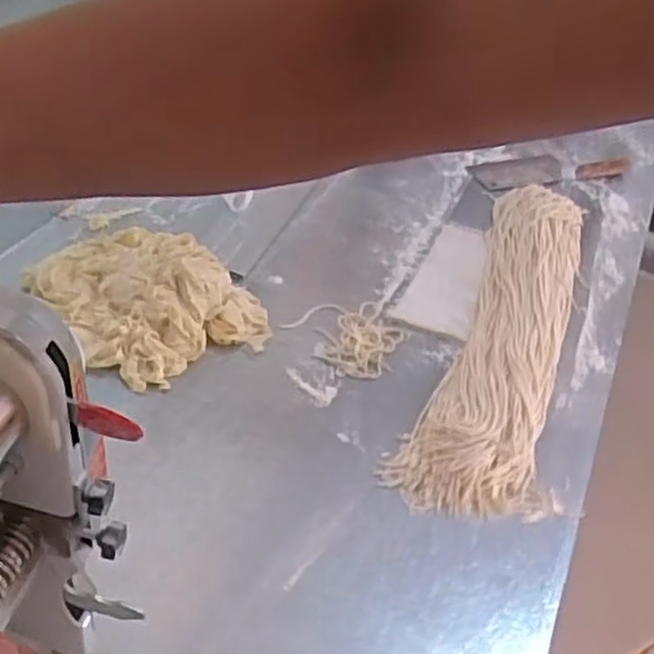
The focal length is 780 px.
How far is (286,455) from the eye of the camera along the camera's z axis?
33.61 inches

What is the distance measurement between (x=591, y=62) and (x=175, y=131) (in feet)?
0.506

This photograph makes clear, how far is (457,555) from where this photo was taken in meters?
0.775

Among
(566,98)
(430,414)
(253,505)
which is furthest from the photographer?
(430,414)

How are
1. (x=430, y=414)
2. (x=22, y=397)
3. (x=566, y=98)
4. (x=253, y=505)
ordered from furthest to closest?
(x=430, y=414), (x=253, y=505), (x=22, y=397), (x=566, y=98)

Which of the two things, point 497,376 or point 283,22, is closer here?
point 283,22

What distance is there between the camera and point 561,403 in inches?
39.04

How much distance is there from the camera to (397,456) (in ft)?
2.852

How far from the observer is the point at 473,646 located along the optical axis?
27.60 inches

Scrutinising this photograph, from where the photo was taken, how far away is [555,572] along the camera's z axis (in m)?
0.779

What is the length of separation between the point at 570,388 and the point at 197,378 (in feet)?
1.586

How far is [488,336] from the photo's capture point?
1028mm

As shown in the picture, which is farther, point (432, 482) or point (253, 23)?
point (432, 482)

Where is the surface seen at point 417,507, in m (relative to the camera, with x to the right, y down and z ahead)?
(0.094, 0.191, 0.819)

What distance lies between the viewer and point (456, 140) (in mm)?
323

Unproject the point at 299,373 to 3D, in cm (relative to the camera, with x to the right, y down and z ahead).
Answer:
(-3.5, 5.9, 96.5)

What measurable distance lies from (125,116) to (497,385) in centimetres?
70.4

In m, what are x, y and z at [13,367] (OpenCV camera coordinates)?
(-0.163, 0.021, 0.393)

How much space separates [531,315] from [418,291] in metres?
0.165

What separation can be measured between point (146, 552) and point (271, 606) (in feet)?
0.419

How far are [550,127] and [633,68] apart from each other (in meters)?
0.034

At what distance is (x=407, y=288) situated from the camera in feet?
3.759

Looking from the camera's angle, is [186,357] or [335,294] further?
[335,294]
